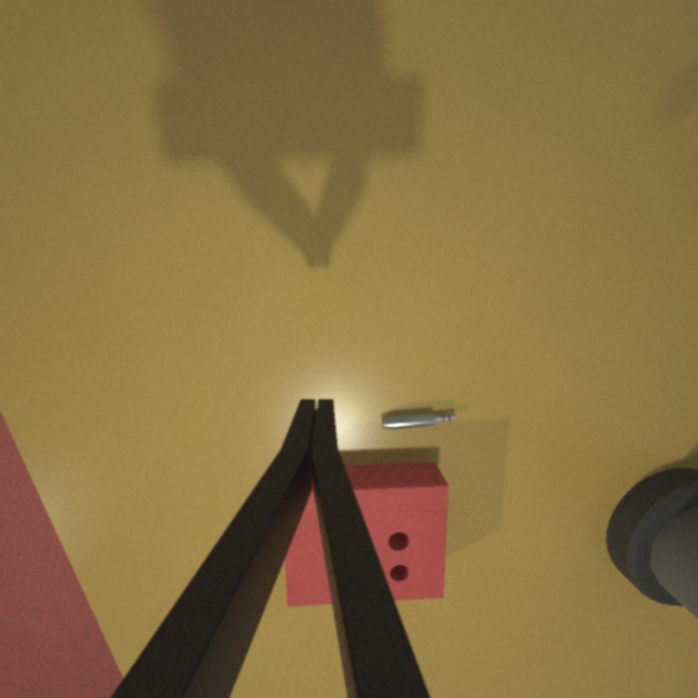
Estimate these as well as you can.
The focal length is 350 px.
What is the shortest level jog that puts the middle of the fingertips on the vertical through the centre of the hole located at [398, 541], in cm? 11.3 centimetres
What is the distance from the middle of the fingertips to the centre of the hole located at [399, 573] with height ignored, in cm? 13.3 centimetres
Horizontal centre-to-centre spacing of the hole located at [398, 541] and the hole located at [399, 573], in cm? 2.1 centimetres
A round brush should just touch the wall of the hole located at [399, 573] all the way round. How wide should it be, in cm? 1.1 centimetres
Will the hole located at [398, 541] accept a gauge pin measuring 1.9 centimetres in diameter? No
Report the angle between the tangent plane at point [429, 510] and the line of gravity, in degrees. 90 degrees
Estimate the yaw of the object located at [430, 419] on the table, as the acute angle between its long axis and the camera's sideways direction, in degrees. 4 degrees
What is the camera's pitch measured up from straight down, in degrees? 11 degrees
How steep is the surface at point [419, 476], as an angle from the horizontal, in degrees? 90 degrees
